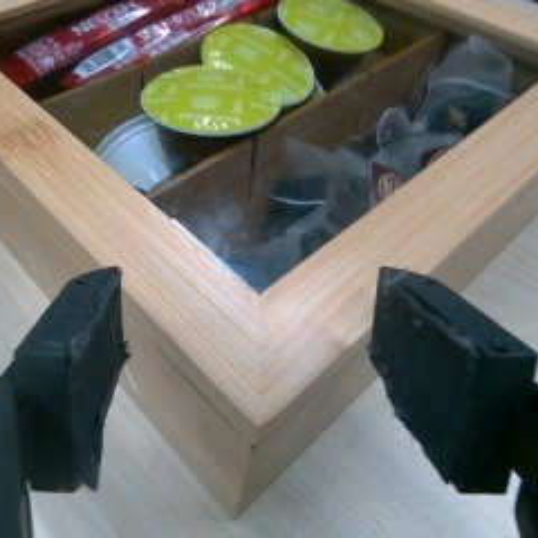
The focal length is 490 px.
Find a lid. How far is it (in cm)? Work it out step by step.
Location: (247, 48)
Endpoints: (211, 32), (312, 86)
Size in pixels = √((312 − 211)² + (86 − 32)²) = 115 px
True size ≈ 5.2 cm
Depth = focal length × true size / size in pixels = 490 × 5.2 / 115 = 22.2 cm
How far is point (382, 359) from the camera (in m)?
0.10
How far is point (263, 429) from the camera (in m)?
0.10
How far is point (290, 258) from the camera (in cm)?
18.2
